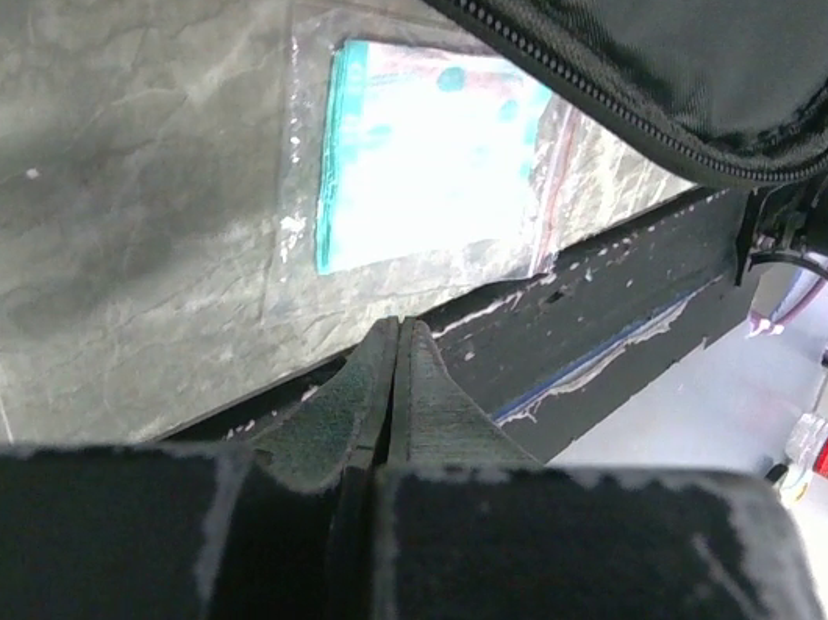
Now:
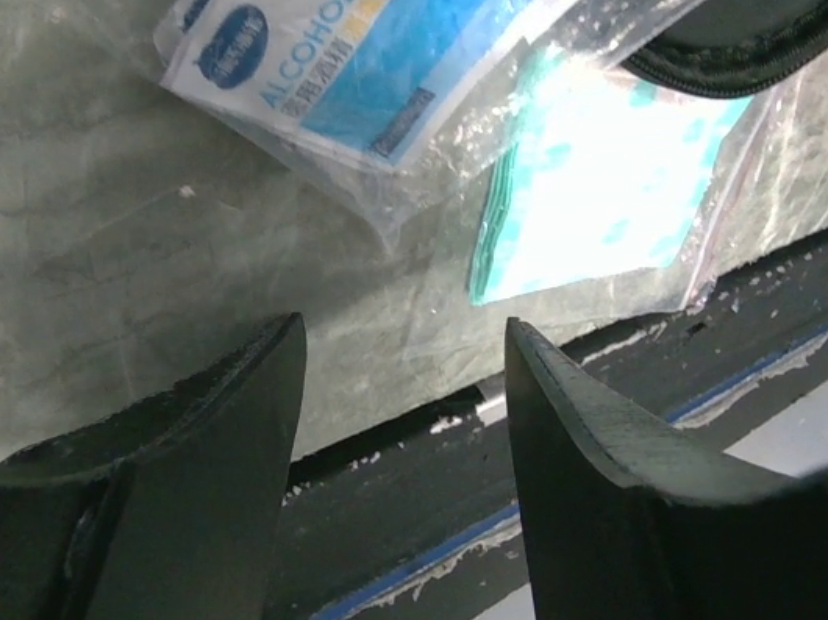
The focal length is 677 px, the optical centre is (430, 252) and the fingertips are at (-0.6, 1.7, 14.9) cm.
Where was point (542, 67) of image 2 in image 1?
[352, 61]
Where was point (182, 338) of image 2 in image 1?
[42, 310]
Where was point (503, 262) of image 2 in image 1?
[342, 234]
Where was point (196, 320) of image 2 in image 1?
[54, 293]
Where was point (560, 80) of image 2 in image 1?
[370, 70]
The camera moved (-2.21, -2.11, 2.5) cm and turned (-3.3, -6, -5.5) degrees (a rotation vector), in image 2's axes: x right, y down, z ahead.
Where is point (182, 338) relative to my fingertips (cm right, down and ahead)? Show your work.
In image 1: (42, 310)
Lens distortion: small
With the camera's turn undone = (42, 310) rotated by (3.3, 6, 5.5) degrees = (130, 237)
Disparity in y = 237 - 338 = -101 px
Pixels from centre = 237 - 252 = -15 px
Depth = (focal length * move down - pixels from centre * move ahead) / disparity = (677 * (-2.11) - (-15) * 2.5) / (-101) = (-1428.47 - (-37.5)) / (-101) = -1390.97 / (-101) = 13.8 cm
Right of the camera = (x - centre x) * depth / focal length = (182 - 430) * 13.8 / 677 = -5.1 cm
Down from the camera = (y - centre y) * depth / focal length = (338 - 252) * 13.8 / 677 = 1.8 cm
From the fingertips = (right, down, depth) - fingertips = (-5.1, 1.8, 13.8) - (-0.6, 1.7, 14.9) = (-4.5, 0.1, -1.1) cm
Between the fingers? maybe
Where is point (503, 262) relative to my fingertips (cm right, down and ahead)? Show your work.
In image 1: (342, 234)
Lens distortion: small
With the camera's turn undone = (342, 234) rotated by (3.3, 6, 5.5) degrees = (417, 190)
Disparity in x = 417 - 503 = -86 px
Pixels from centre = 417 - 430 = -13 px
Depth = (focal length * move right - pixels from centre * move ahead) / disparity = (677 * (-2.21) - (-13) * 2.5) / (-86) = (-1496.17 - (-32.5)) / (-86) = -1463.67 / (-86) = 17.0 cm
Right of the camera = (x - centre x) * depth / focal length = (503 - 430) * 17.0 / 677 = 1.8 cm
Down from the camera = (y - centre y) * depth / focal length = (262 - 252) * 17.0 / 677 = 0.3 cm
From the fingertips = (right, down, depth) - fingertips = (1.8, 0.3, 17.0) - (-0.6, 1.7, 14.9) = (2.4, -1.4, 2.1) cm
Between the fingers? no
